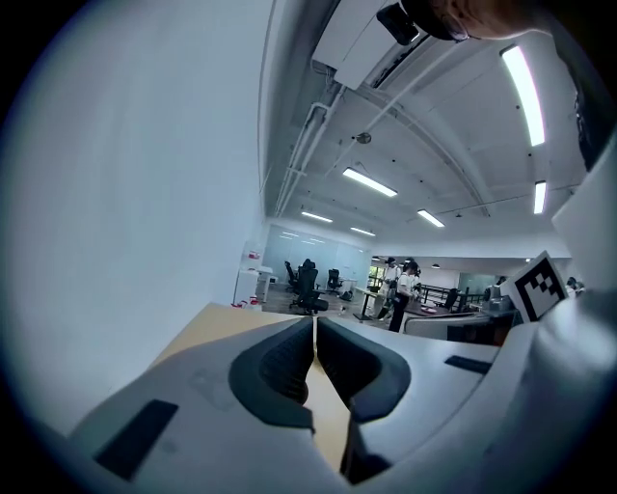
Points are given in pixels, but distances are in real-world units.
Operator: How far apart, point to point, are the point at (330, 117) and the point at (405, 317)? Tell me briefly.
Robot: 2.65 m
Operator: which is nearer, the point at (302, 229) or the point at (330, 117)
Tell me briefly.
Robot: That's the point at (330, 117).
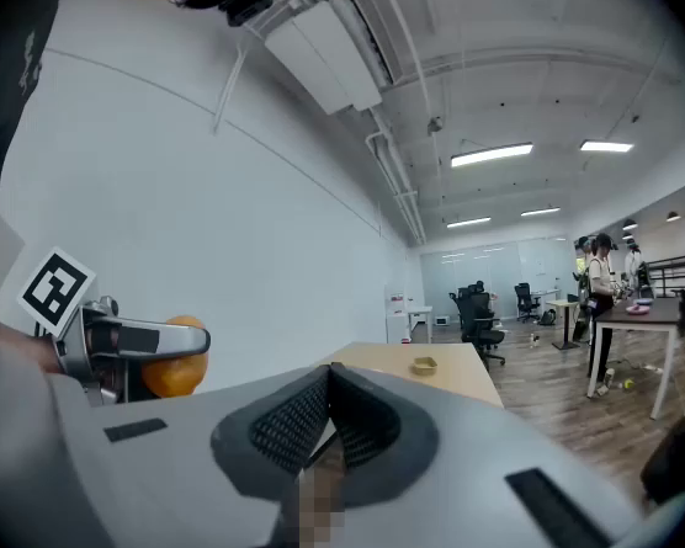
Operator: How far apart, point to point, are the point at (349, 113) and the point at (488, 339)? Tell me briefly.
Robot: 3.26 m
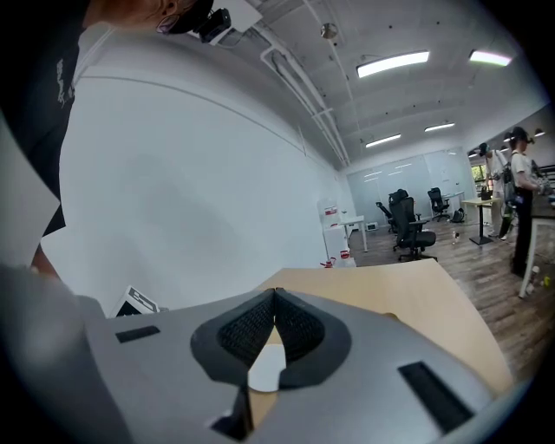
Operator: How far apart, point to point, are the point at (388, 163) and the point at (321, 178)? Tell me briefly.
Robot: 3.18 m
